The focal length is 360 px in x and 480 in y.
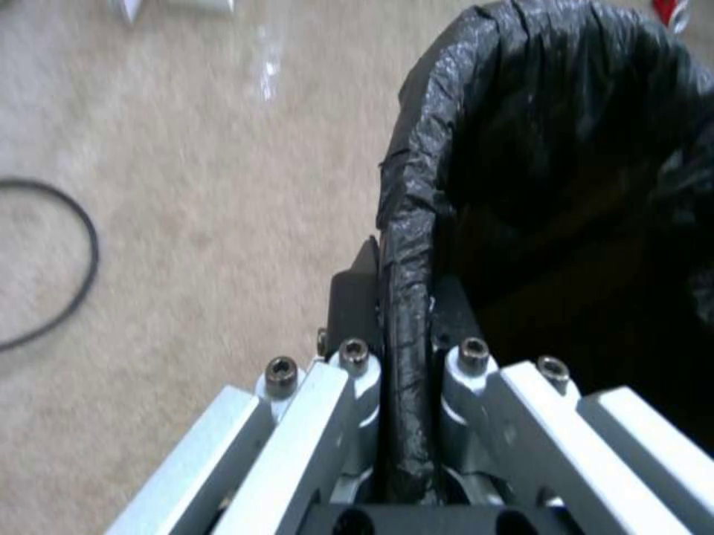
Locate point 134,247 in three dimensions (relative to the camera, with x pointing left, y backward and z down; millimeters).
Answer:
(269, -432, -16)

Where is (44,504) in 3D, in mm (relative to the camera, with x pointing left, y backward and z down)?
(278, -318, 158)

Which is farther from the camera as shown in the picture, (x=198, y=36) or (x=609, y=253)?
(x=198, y=36)

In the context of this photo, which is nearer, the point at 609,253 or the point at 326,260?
the point at 609,253

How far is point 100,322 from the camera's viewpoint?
390 millimetres

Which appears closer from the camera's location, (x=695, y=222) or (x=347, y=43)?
(x=695, y=222)

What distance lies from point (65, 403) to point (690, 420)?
0.492 metres

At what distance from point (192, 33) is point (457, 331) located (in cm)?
66.7

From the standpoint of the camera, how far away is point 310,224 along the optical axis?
50.2cm

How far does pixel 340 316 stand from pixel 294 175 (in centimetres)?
45.1

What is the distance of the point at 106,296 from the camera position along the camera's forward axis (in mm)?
402

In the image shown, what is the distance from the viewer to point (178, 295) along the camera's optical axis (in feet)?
1.383

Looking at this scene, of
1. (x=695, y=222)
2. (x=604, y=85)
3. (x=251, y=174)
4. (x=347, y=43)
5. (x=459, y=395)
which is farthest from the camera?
(x=347, y=43)

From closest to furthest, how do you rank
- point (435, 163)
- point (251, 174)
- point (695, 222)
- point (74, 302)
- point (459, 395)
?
point (459, 395) < point (435, 163) < point (695, 222) < point (74, 302) < point (251, 174)

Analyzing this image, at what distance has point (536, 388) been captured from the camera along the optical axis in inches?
2.82

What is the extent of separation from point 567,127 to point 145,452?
0.401 m

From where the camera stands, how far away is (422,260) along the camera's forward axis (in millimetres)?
100

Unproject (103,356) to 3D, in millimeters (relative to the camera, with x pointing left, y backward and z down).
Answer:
(267, -377, 71)

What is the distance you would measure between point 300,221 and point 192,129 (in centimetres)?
19.3

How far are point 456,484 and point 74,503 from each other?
383 mm

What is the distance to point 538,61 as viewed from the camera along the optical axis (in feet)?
0.466

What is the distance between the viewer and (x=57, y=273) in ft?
1.314

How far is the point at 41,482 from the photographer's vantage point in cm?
32.4
